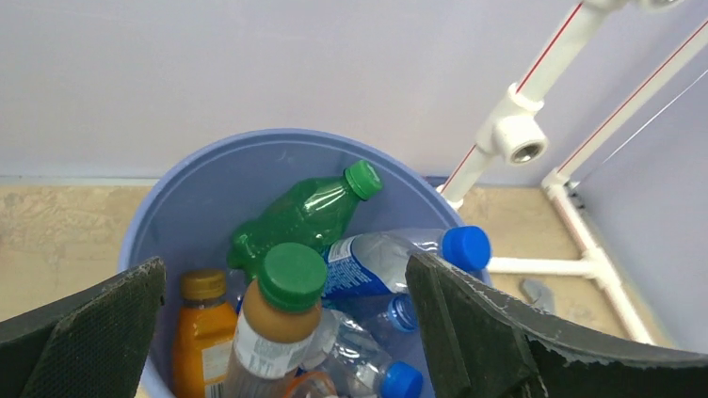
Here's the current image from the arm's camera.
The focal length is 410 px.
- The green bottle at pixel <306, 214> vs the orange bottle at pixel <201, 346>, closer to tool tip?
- The green bottle.
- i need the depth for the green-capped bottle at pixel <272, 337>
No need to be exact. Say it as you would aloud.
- Twenty-five centimetres.
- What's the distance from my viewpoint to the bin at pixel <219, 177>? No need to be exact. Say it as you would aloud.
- Thirty-two centimetres.
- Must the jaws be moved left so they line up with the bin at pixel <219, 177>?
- Yes.
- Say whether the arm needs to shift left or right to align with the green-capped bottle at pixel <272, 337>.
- Left.
